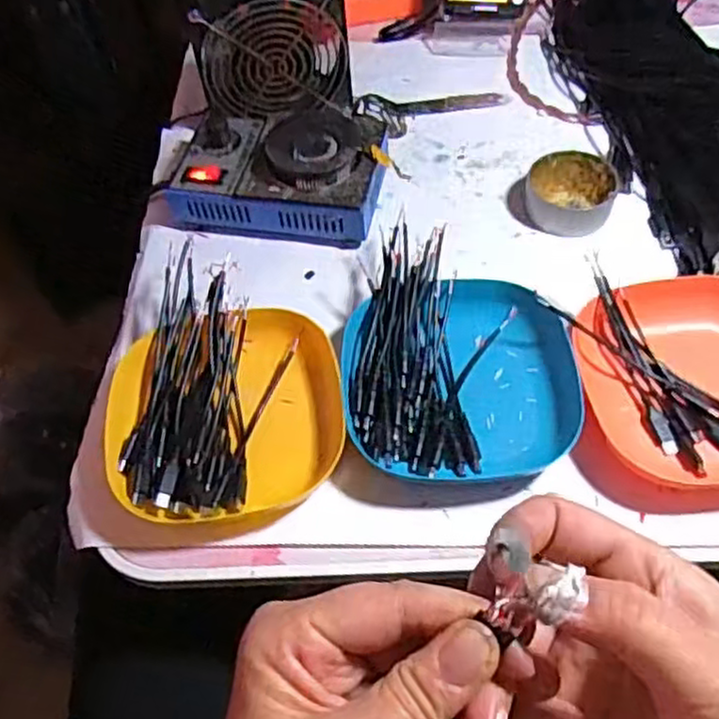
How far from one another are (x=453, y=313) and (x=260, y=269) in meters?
0.142

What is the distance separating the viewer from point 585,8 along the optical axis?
0.646m

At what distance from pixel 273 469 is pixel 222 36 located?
33.5 cm

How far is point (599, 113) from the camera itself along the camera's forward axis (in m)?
0.591

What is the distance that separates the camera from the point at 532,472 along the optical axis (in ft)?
1.366

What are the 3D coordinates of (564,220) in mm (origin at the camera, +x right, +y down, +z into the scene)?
(150, -102, 531)

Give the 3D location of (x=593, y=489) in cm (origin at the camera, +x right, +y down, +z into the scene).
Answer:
(13.2, 7.4, 41.2)

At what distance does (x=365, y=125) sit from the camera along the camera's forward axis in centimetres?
53.1

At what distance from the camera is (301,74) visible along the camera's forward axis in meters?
0.580

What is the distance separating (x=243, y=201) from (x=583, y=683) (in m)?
0.388

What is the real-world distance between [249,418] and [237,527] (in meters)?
0.071

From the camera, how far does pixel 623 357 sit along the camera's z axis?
452mm

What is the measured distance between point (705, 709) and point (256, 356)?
1.066 feet

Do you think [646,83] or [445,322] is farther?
[646,83]

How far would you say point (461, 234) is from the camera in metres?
0.533

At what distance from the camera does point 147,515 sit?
16.22 inches

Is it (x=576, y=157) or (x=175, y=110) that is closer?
(x=576, y=157)

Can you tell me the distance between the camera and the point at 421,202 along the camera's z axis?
552 millimetres

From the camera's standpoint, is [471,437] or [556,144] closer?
[471,437]

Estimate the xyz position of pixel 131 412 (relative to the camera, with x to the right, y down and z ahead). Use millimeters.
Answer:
(-140, 33, 445)

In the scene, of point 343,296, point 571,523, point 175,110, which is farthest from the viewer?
point 175,110

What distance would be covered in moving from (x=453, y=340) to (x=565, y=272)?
0.342 feet

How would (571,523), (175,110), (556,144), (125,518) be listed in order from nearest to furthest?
(571,523) < (125,518) < (556,144) < (175,110)
